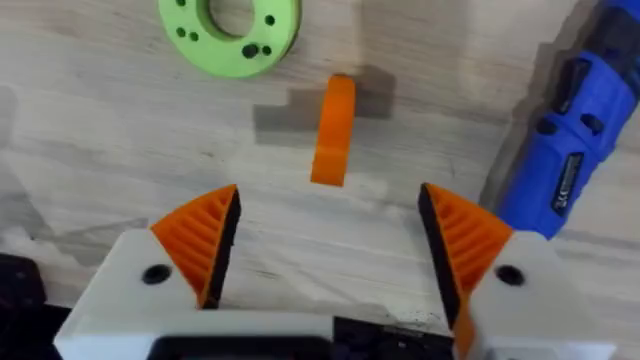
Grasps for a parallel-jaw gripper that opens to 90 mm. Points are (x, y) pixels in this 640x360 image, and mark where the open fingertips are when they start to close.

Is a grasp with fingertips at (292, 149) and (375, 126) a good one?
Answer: Yes

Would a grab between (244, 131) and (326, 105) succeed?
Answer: No

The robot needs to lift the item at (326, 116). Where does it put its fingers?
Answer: [[300, 126], [367, 138]]

